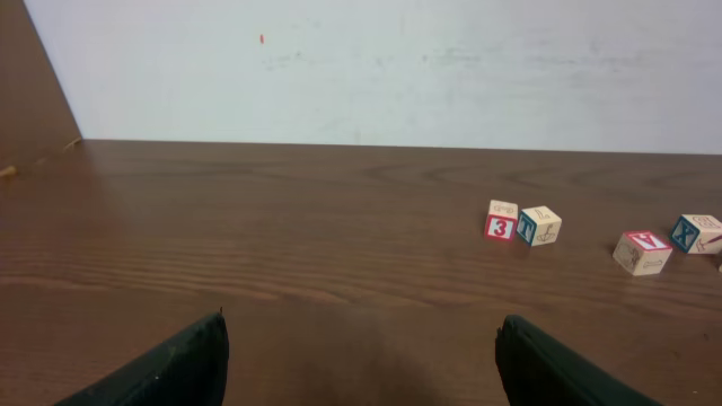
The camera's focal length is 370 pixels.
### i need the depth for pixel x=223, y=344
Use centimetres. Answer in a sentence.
The camera is 9.3 centimetres from pixel x=223, y=344.

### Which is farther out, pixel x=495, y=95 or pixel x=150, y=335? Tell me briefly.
Probably pixel x=495, y=95.

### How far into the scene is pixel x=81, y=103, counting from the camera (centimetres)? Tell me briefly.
Roughly 62.4 centimetres from the viewpoint.

